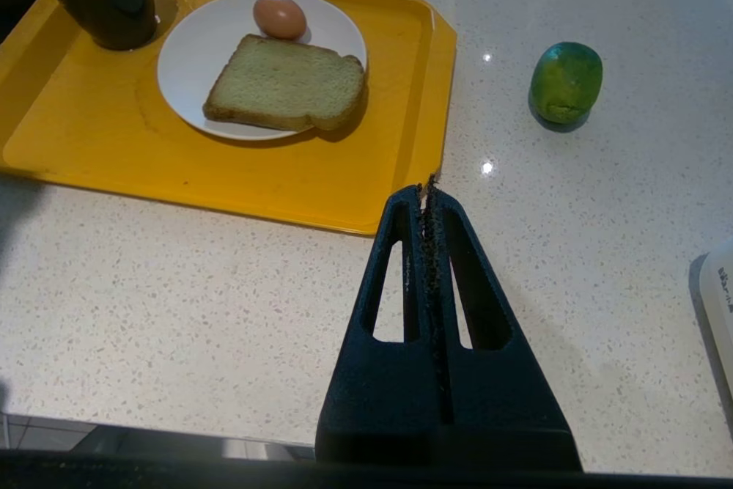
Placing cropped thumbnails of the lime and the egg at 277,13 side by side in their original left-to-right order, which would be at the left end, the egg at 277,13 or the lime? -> the egg
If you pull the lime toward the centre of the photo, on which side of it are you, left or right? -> left
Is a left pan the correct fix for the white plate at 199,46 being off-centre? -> yes
